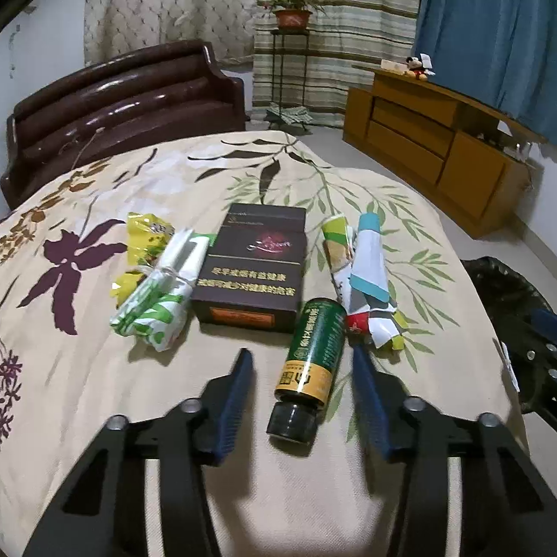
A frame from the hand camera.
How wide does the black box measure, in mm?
55 mm
